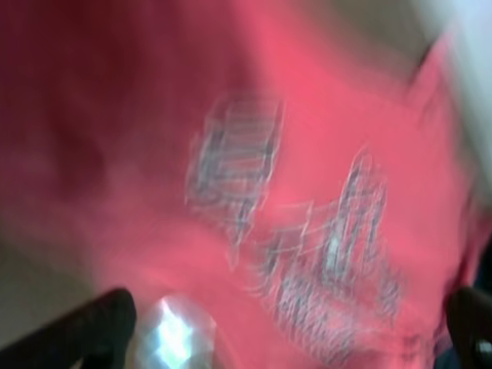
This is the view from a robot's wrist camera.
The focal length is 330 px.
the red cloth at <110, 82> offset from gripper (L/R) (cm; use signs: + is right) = -7.9
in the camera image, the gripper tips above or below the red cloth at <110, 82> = below
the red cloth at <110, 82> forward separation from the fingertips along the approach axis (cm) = 8.0
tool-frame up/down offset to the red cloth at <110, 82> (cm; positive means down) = -4.9
